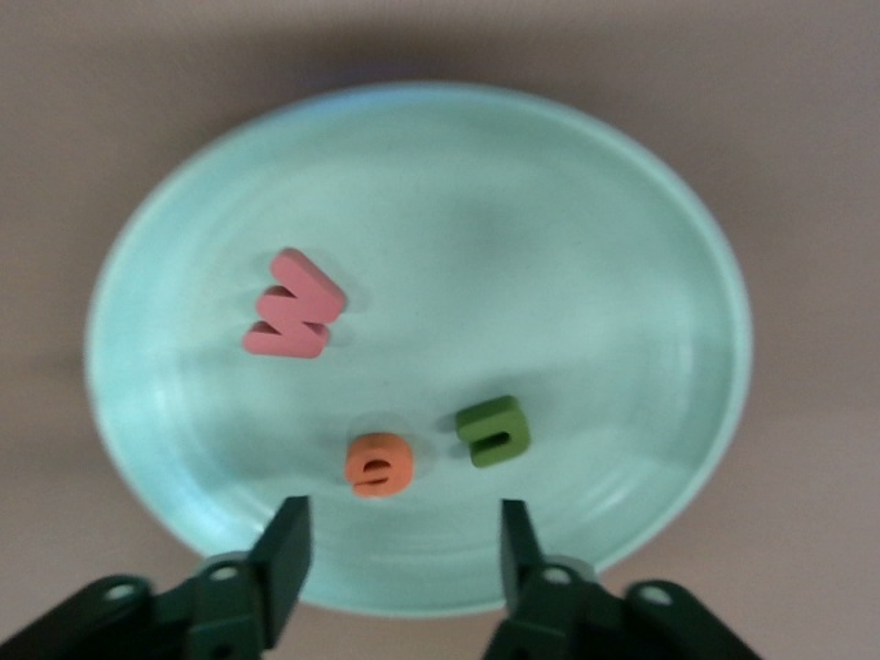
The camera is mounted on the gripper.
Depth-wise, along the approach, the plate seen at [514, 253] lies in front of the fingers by 0.3 inches.
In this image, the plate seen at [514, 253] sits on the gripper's right.
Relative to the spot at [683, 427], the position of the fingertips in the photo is lower.
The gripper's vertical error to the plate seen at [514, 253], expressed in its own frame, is 3.3 inches up.
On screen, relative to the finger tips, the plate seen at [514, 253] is higher.
